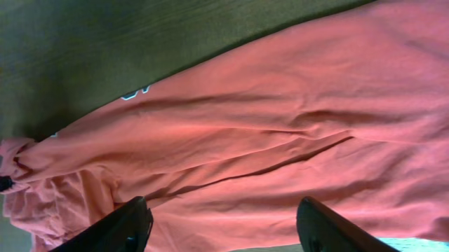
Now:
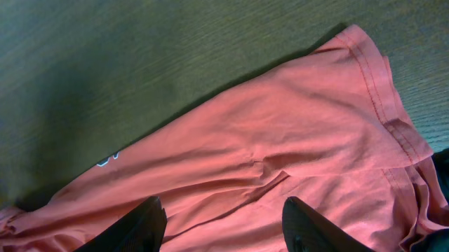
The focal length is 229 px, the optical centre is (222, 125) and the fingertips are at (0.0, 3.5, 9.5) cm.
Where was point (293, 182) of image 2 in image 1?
[353, 146]
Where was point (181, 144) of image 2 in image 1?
[227, 83]
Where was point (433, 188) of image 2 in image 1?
out of view
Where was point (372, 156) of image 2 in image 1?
out of view
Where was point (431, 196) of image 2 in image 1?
out of view
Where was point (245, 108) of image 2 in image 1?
[316, 49]
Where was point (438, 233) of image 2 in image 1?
out of view
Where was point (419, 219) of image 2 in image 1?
out of view
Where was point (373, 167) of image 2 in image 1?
out of view
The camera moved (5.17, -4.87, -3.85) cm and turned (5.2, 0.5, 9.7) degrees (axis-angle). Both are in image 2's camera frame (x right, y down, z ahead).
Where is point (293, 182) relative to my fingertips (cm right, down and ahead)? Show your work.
In image 1: (353, 146)
Lens distortion: small
With the camera's turn undone = (353, 146) rotated by (-5.2, -0.5, -9.7) degrees = (355, 145)
Shift in x = 355 − 293 = 62 px
Pixels from centre = 355 − 222 = 133 px
Depth = (focal length × move right − pixels from centre × move ahead) ÷ shift = (229 × 5.17 − 133 × (-3.85)) ÷ 62 = (1183.93 − (-512.05)) ÷ 62 = 1695.98 ÷ 62 = 27.4 cm
Right of the camera ≈ 8.6 cm
Down from the camera ≈ 6.9 cm
Offset = (right, down, depth) − fingertips = (8.6, 6.9, 27.4) − (0.0, 3.5, 9.5) = (8.6, 3.4, 17.9) cm
Is that point where the fingertips would close? no
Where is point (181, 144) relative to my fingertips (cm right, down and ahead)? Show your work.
In image 1: (227, 83)
Lens distortion: small
With the camera's turn undone = (227, 83) rotated by (-5.2, -0.5, -9.7) degrees = (220, 104)
Shift in y = 104 − 144 = -40 px
Pixels from centre = 104 − 125 = -21 px
Depth = (focal length × move down − pixels from centre × move ahead) ÷ shift = (229 × (-4.87) − (-21) × (-3.85)) ÷ (-40) = (-1115.23 − 80.85) ÷ (-40) = -1196.08 ÷ (-40) = 29.9 cm
Right of the camera = (x − centre x) × depth ÷ focal length = (181 − 222) × 29.9 ÷ 229 = -5.4 cm
Down from the camera = (y − centre y) × depth ÷ focal length = (144 − 125) × 29.9 ÷ 229 = 2.5 cm
Offset = (right, down, depth) − fingertips = (-5.4, 2.5, 29.9) − (0.0, 3.5, 9.5) = (-5.4, -1.0, 20.4) cm
Is that point where the fingertips would close? no
